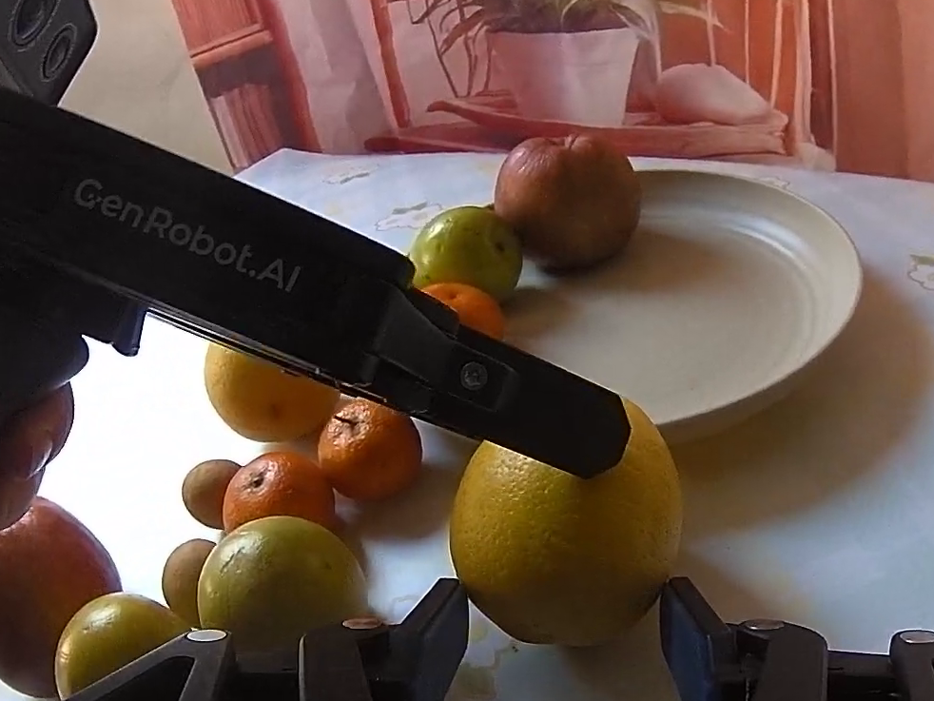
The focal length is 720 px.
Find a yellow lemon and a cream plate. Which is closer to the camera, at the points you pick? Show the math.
Yellow lemon: pixel (556, 555), depth ≈ 13.0 cm
Cream plate: pixel (736, 281), depth ≈ 29.1 cm
Comparison: 13.0 < 29.1
Answer: yellow lemon
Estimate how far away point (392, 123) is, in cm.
66.9
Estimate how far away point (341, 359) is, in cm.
9.4
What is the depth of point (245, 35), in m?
0.65
